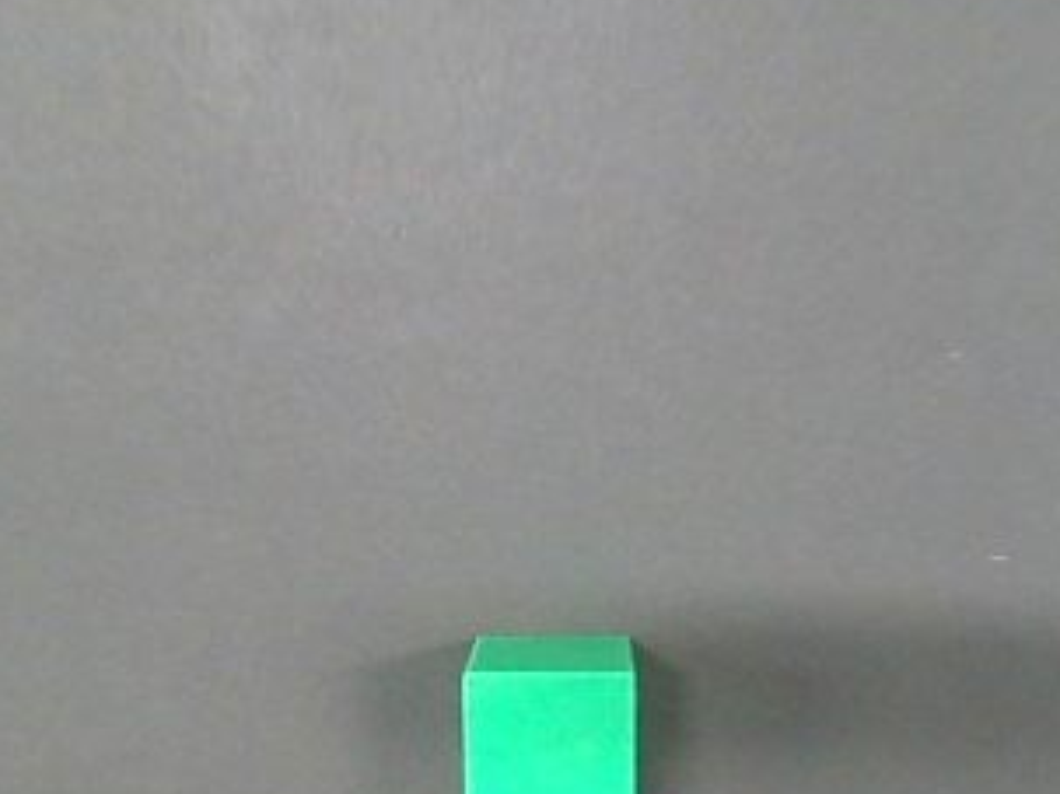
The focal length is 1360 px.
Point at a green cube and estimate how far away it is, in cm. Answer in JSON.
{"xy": [547, 697], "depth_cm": 27.4}
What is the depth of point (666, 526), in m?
0.305
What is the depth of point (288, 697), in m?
0.310
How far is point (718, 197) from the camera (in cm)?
29.6
